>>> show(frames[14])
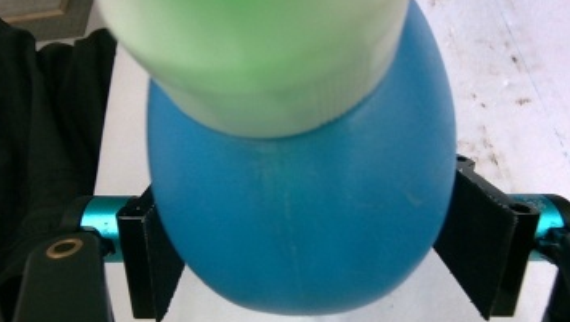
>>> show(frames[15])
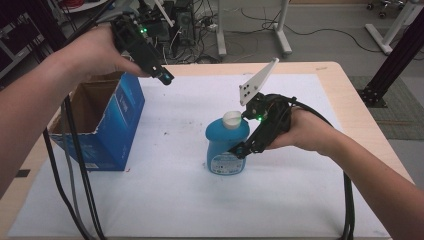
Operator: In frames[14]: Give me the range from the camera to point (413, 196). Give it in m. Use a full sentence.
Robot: The distance from the camera to point (413, 196) comes out to 0.068 meters.
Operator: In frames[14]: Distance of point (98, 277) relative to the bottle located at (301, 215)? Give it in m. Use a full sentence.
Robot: The segment joining the bottle located at (301, 215) and point (98, 277) has a length of 0.037 meters.
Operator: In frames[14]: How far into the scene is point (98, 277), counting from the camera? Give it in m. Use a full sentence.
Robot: Relative to the camera, point (98, 277) sits at a depth of 0.060 meters.
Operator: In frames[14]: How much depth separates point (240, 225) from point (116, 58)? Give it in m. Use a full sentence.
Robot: How much farther point (116, 58) is than point (240, 225) from the camera: 0.221 meters.
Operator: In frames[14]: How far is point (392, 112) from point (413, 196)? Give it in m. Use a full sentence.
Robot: The segment joining point (392, 112) and point (413, 196) has a length of 0.017 meters.
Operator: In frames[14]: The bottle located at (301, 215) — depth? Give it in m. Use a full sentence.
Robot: The camera sees the bottle located at (301, 215) at a depth of 0.064 meters.
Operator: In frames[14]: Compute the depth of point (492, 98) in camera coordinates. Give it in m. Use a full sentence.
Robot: The camera is separated from point (492, 98) by 0.225 meters.
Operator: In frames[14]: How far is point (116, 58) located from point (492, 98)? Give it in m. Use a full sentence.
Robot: The distance of point (116, 58) from point (492, 98) is about 0.285 meters.
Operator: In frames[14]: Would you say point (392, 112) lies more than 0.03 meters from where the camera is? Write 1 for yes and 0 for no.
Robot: 1
